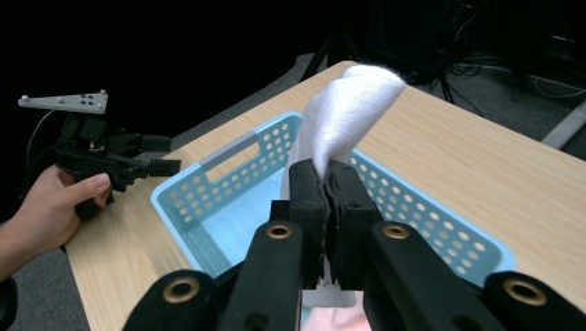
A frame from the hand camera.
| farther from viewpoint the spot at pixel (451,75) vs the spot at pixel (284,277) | The spot at pixel (451,75). |
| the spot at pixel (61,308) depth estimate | 982 mm. |
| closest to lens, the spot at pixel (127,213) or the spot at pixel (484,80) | The spot at pixel (127,213). |
